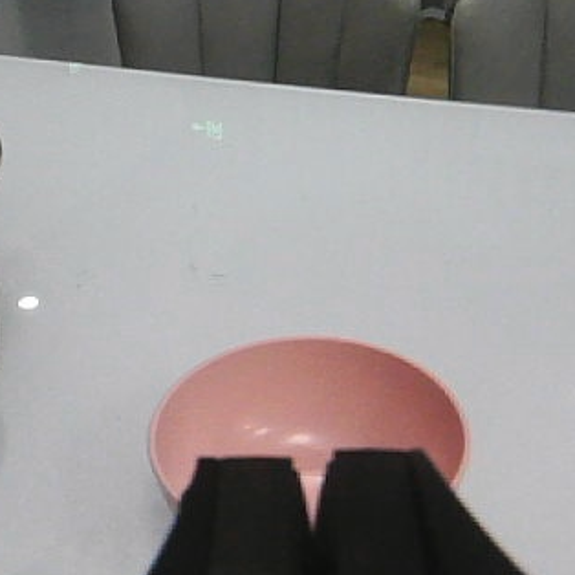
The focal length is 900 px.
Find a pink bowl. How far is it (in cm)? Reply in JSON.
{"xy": [303, 398], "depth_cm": 43.4}
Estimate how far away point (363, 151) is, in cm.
79.3
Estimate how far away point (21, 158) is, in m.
0.78
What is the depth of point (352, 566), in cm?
9.2
